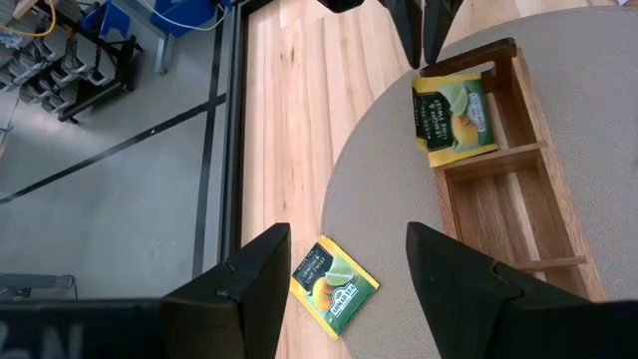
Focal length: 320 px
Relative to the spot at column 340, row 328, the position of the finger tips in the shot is higher.
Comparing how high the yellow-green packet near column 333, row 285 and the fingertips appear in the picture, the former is lower.
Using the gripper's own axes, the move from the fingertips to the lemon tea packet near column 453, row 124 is 9 centimetres right, 1 centimetre up and 15 centimetres forward.
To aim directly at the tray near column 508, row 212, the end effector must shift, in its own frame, down.
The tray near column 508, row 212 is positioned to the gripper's right.
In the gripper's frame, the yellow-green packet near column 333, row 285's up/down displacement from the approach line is 14 centimetres down.
